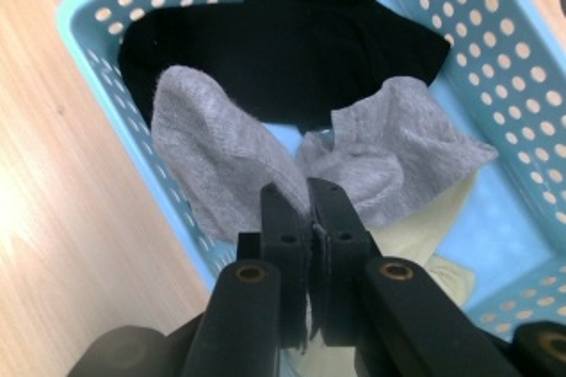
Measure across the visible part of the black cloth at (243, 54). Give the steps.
Physical size ≈ 20.8 cm
Edge pixels: (118, 54), (447, 54)
Size in the image = 447 − 118 = 329 px
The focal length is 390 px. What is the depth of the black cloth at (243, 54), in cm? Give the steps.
Depth = focal length × physical size ÷ size in the image = 390 × 20.8 ÷ 329 = 24.7 cm
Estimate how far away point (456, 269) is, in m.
0.261
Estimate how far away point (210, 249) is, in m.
0.211
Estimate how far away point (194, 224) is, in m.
0.206
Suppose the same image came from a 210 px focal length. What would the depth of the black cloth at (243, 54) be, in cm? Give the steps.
Depth = focal length × physical size ÷ size in the image = 210 × 20.8 ÷ 329 = 13.3 cm
